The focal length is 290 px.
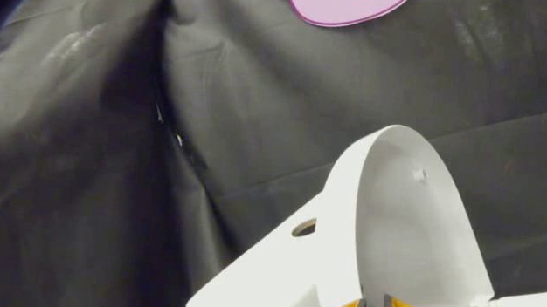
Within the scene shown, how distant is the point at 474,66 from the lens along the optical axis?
0.444 m

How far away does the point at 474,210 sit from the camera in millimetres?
492

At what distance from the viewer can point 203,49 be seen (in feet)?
2.122

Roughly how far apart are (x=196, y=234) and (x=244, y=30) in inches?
20.04

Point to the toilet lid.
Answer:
(409, 224)

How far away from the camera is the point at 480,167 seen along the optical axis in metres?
0.475

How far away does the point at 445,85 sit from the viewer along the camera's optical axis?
18.80 inches

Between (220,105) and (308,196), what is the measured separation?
0.310m

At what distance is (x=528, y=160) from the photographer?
429 mm

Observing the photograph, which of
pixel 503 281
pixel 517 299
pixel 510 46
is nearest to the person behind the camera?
pixel 517 299

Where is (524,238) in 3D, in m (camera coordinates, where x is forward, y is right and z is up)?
(0.452, 0.578, -0.224)

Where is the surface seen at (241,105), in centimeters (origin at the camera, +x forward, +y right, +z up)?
(63.3, -7.6, 12.2)

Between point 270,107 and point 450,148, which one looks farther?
point 270,107

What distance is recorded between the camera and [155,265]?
17.55 inches

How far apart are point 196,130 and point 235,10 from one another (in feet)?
1.098

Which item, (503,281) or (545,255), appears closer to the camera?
(545,255)

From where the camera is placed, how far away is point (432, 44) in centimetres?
47.0

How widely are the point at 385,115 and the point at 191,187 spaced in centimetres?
45.0
